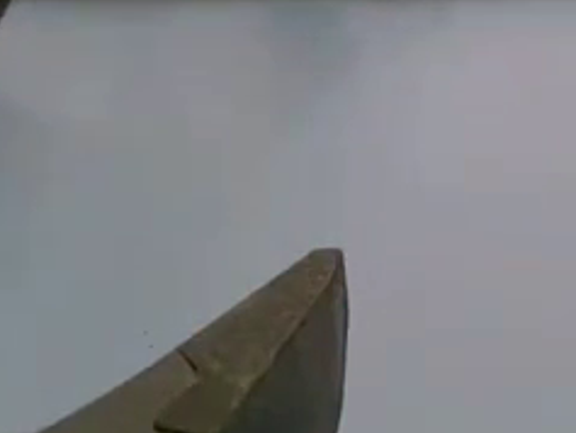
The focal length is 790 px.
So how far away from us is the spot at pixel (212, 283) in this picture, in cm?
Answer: 37.8cm
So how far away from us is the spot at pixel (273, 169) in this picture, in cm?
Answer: 43.3cm
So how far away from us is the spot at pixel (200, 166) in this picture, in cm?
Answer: 43.7cm
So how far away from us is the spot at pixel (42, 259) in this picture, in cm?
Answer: 39.5cm
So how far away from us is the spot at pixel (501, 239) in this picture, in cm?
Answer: 38.8cm
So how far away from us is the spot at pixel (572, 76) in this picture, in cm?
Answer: 48.5cm
